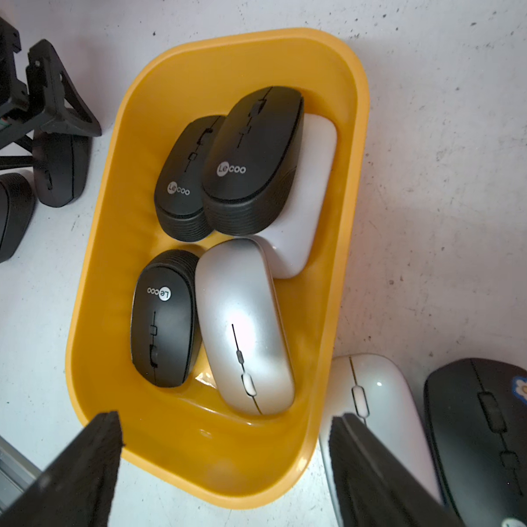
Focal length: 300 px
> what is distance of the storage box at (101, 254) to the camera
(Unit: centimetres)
roughly 21.2 centimeters
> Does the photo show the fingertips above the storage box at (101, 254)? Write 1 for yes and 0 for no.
0
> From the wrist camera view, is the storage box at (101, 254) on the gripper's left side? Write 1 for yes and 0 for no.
1
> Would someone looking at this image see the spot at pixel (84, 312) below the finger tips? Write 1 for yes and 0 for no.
0
